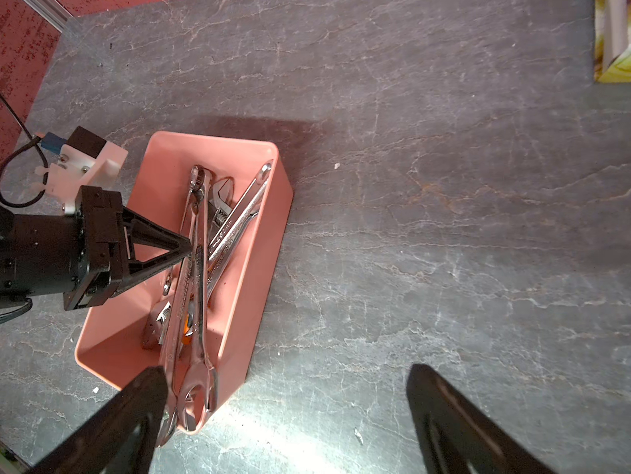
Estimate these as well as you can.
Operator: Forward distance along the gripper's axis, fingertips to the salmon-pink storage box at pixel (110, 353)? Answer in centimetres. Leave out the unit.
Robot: 13.2
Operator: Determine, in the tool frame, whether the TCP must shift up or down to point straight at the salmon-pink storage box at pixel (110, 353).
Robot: down
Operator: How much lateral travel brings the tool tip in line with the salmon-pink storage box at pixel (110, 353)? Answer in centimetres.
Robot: left by 18.0
